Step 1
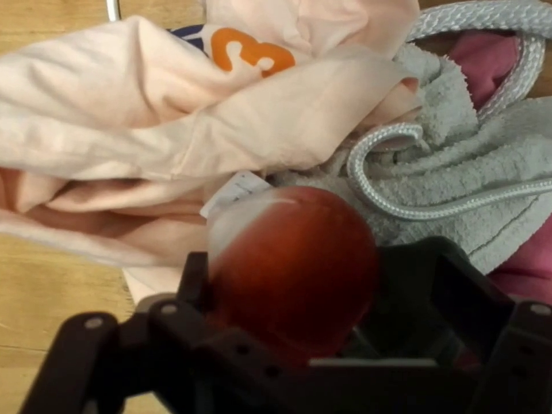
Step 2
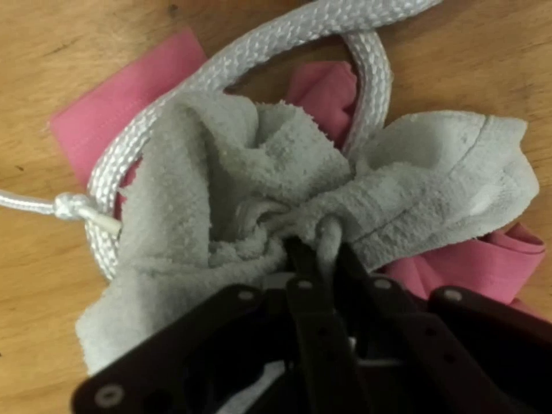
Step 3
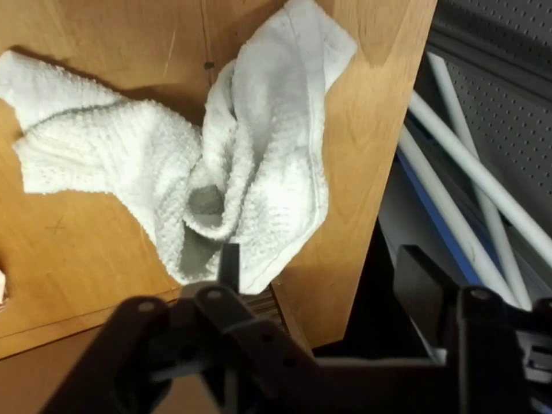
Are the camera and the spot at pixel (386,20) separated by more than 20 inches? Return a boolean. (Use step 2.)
false
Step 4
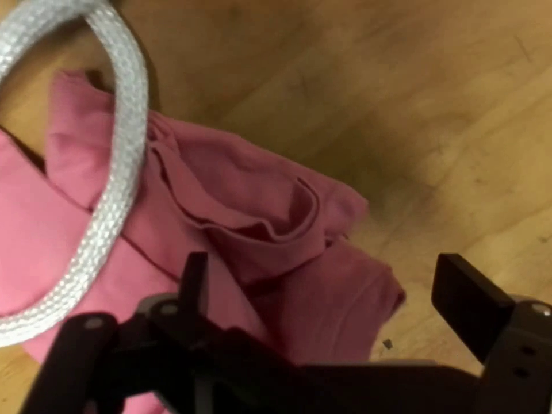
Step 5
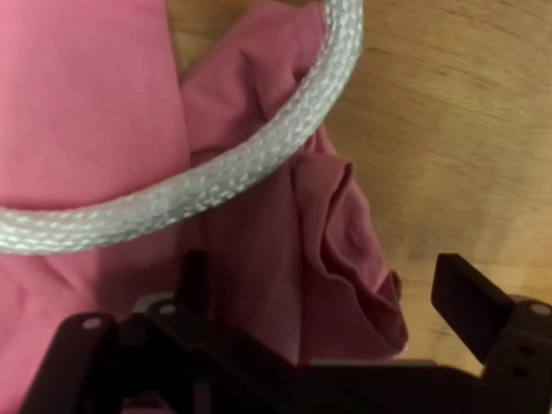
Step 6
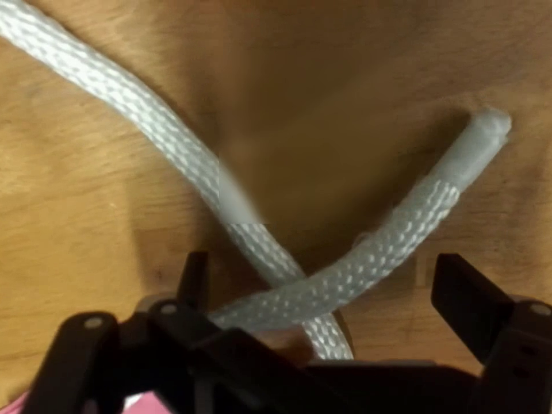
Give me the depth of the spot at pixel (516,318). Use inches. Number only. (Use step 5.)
4.5
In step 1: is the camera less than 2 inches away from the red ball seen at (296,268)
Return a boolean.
false
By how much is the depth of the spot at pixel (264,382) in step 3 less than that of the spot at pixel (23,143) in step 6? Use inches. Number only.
2.5
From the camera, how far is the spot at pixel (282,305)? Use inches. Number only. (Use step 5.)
5.9
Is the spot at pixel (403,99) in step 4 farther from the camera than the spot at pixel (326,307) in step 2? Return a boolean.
true
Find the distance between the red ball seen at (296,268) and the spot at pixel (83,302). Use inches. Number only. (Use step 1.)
8.7
